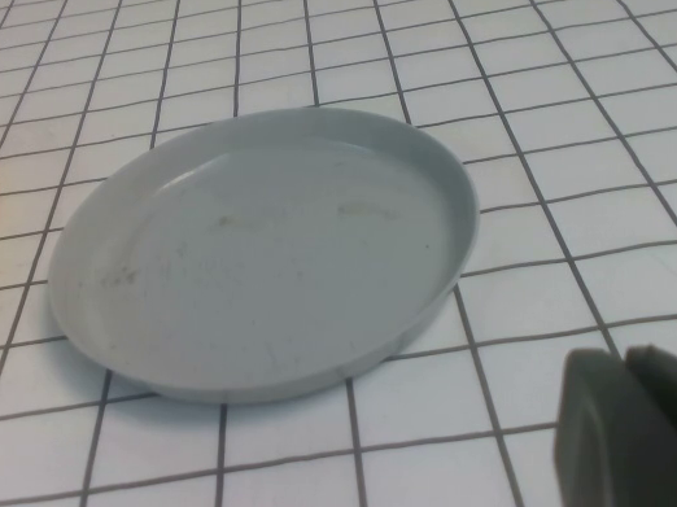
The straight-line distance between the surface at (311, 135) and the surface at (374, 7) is 17.3cm.
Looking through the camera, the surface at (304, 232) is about 36.7cm away.
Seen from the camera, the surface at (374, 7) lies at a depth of 54.9cm.
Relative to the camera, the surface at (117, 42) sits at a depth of 56.7cm.
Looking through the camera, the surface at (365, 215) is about 37.0cm away.
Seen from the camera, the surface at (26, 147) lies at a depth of 47.2cm.
